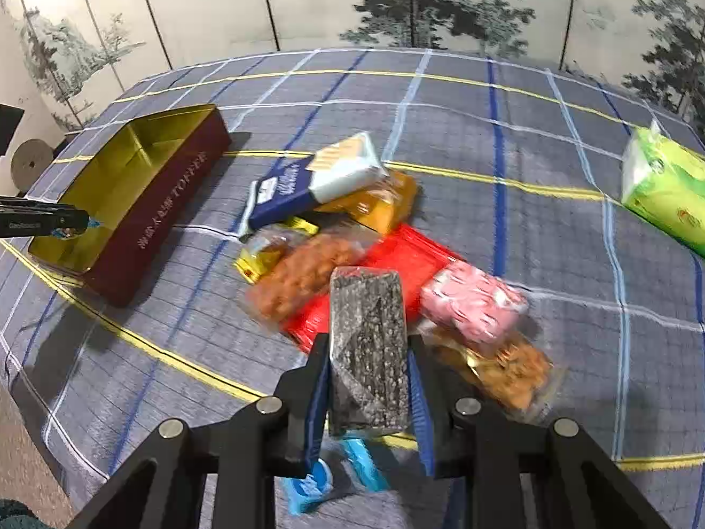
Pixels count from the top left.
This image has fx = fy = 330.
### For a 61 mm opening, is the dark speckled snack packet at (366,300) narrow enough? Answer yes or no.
Yes

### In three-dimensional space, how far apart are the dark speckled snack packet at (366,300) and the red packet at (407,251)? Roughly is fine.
104 mm

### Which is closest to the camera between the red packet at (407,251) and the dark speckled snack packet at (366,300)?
The dark speckled snack packet

